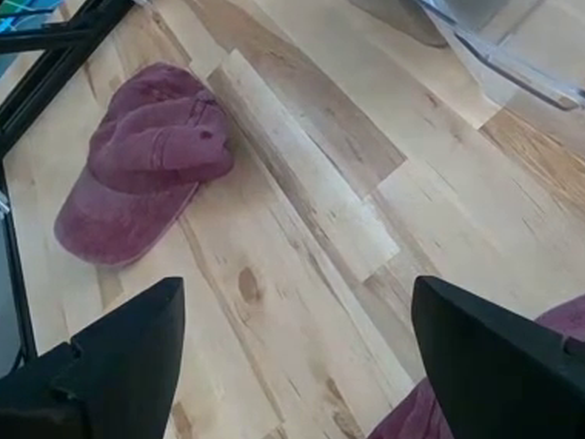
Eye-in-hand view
To slip past the stitched brim at column 113, row 224 without contact, should the gripper travel along the right or left part of the frame?
right
If you kept only the pixel columns with index above width / 2, would the hat at column 160, row 153 still be visible?
no
Would taping a card over the left half of the image leave the stitched brim at column 113, row 224 mostly uncovered?
no
